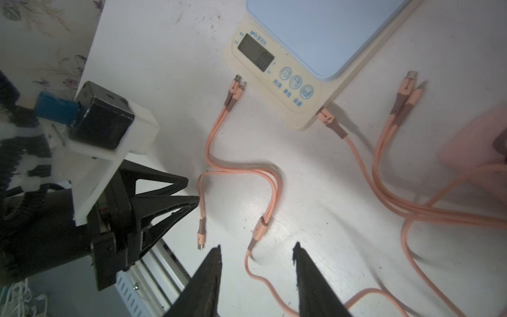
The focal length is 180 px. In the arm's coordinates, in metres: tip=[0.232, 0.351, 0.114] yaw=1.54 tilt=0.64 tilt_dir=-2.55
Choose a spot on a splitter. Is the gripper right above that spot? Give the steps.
Splitter: at (260, 228)
Where the gripper would land: (295, 211)
Offset right in the image ≈ -0.038 m
Offset up in the image ≈ -0.020 m
Image right, in the arm's axes = (cos(yaw), sin(yaw)) = (cos(1.54), sin(1.54)) = (0.031, 1.000)
Image up, in the arm's axes = (-sin(yaw), cos(yaw)) = (-1.000, 0.031)
Move = offset right × image right + offset up × image up = -0.038 × (0.031, 1.000) + (-0.020) × (-1.000, 0.031) = (0.019, -0.039) m
Goal = tip + move = (0.232, 0.351) + (0.019, -0.039) = (0.251, 0.312) m
Distance to move = √(0.019² + (-0.039)²) = 0.043 m
Lined up (within 0.02 m)? 0.043 ≥ 0.02, so no
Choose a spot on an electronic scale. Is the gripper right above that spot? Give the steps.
Electronic scale: at (329, 32)
Where the gripper would land: (295, 211)
Offset right in the image ≈ 0.036 m
Offset up in the image ≈ 0.154 m
Image right, in the arm's axes = (cos(yaw), sin(yaw)) = (cos(1.54), sin(1.54)) = (0.031, 1.000)
Image up, in the arm's axes = (-sin(yaw), cos(yaw)) = (-1.000, 0.031)
Move = offset right × image right + offset up × image up = 0.036 × (0.031, 1.000) + 0.154 × (-1.000, 0.031) = (-0.153, 0.041) m
Goal = tip + move = (0.232, 0.351) + (-0.153, 0.041) = (0.079, 0.392) m
Distance to move = √((-0.153)² + 0.041²) = 0.158 m
Lined up (within 0.02 m)? 0.158 ≥ 0.02, so no
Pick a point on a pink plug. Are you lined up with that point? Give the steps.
Pink plug: at (328, 119)
Where the gripper would land: (295, 211)
Offset right in the image ≈ 0.034 m
Offset up in the image ≈ 0.088 m
Image right, in the arm's axes = (cos(yaw), sin(yaw)) = (cos(1.54), sin(1.54)) = (0.031, 1.000)
Image up, in the arm's axes = (-sin(yaw), cos(yaw)) = (-1.000, 0.031)
Move = offset right × image right + offset up × image up = 0.034 × (0.031, 1.000) + 0.088 × (-1.000, 0.031) = (-0.087, 0.037) m
Goal = tip + move = (0.232, 0.351) + (-0.087, 0.037) = (0.145, 0.388) m
Distance to move = √((-0.087)² + 0.037²) = 0.095 m
Lined up (within 0.02 m)? 0.095 ≥ 0.02, so no
